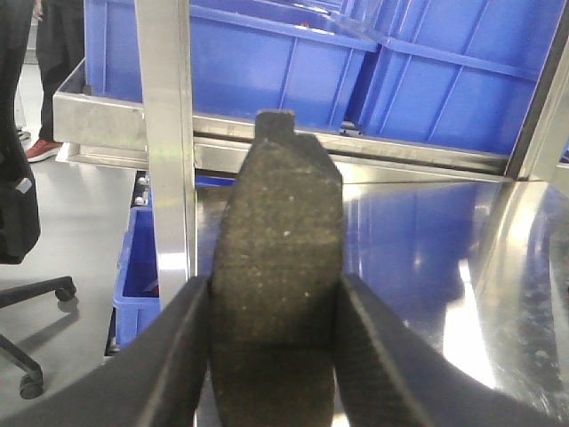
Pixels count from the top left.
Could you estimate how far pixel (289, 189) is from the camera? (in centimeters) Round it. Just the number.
11
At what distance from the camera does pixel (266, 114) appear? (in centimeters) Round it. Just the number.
12
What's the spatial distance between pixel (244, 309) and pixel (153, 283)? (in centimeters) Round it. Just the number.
109
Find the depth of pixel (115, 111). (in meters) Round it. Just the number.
0.63
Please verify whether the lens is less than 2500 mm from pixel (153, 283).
yes
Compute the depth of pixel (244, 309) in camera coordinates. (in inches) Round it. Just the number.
4
